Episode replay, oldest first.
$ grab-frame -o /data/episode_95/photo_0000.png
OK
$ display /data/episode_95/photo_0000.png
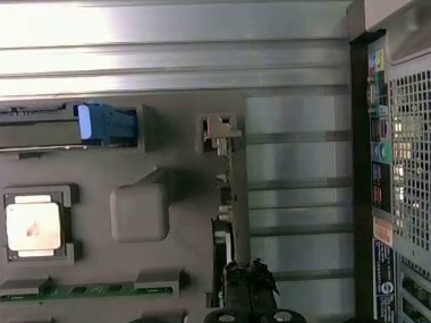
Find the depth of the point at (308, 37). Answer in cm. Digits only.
37.2
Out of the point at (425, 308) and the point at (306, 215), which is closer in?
point at (425, 308)
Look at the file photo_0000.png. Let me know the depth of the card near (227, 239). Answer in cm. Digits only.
30.4
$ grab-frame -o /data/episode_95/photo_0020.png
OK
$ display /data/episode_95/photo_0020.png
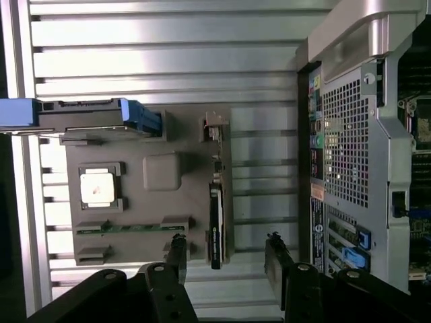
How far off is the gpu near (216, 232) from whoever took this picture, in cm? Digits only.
28.4
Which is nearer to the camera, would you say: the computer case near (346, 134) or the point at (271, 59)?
computer case near (346, 134)
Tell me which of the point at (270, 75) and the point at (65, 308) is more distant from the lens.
point at (270, 75)
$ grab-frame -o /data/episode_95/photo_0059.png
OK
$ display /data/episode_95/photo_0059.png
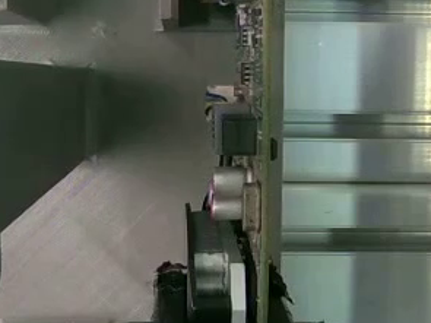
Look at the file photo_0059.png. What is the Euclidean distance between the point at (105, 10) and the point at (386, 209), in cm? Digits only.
11.6
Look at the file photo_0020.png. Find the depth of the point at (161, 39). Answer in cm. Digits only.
34.7
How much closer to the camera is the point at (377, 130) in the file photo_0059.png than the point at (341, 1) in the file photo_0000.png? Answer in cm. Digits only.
17.2
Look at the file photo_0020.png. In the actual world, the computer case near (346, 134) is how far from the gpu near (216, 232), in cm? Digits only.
16.3
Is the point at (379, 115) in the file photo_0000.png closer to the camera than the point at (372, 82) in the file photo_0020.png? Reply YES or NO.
NO.
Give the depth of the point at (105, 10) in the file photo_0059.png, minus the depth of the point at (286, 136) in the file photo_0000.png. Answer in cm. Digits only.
-19.6
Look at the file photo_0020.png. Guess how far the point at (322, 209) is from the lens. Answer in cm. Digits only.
34.9
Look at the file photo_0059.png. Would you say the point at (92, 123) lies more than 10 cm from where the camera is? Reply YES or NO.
YES.
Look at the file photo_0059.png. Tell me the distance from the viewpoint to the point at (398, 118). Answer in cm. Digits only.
19.8
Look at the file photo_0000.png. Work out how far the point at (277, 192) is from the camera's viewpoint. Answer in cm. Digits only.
38.2
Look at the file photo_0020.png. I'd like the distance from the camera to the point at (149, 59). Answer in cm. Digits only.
34.9
